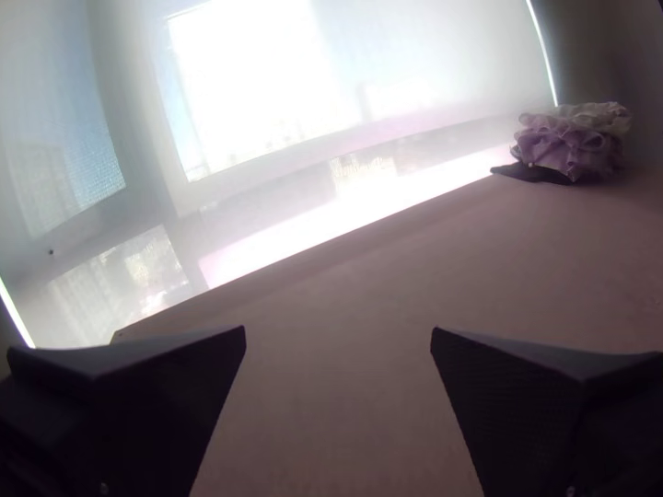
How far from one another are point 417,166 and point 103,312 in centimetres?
84.2

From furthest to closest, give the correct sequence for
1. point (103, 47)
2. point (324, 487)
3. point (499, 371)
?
point (103, 47) > point (324, 487) > point (499, 371)

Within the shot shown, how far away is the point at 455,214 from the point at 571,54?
1.015 m

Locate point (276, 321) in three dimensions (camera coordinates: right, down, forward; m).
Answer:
(-0.064, 0.084, 0.357)

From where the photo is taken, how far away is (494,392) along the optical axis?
0.065 metres

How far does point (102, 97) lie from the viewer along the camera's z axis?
0.476m

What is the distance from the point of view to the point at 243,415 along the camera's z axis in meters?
0.233

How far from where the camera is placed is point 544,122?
0.518 metres

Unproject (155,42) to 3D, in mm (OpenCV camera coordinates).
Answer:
(-370, -432, 485)

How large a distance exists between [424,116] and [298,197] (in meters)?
0.389

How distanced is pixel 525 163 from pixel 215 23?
751 mm

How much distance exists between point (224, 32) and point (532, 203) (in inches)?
27.07

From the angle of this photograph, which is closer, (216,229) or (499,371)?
(499,371)

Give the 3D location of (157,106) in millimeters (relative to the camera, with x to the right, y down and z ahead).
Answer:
(-355, -290, 529)

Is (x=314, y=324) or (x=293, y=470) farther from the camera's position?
(x=314, y=324)

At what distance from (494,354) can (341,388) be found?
0.197m

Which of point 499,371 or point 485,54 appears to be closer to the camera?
point 499,371

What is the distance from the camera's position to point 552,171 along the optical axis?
532 mm

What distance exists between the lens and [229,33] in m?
0.536

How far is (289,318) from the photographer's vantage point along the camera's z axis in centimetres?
35.5

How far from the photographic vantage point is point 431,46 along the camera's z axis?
69.5cm

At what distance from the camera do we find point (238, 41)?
54.9cm

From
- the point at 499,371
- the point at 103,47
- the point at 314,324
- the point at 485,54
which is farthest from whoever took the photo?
the point at 485,54
